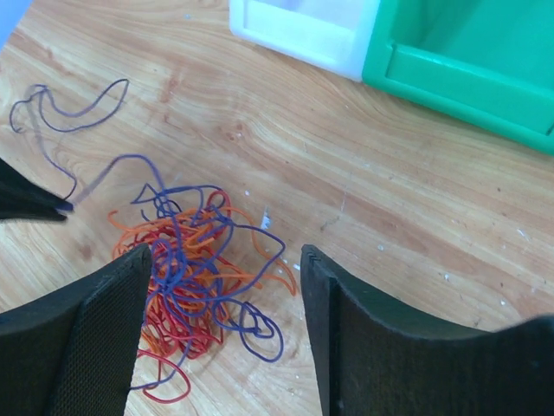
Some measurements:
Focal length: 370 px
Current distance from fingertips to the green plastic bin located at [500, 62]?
22.0 cm.

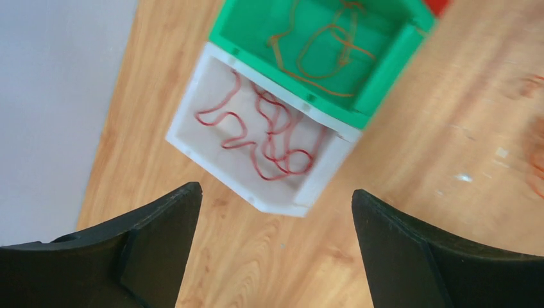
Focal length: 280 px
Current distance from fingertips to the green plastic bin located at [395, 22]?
23.6 cm.

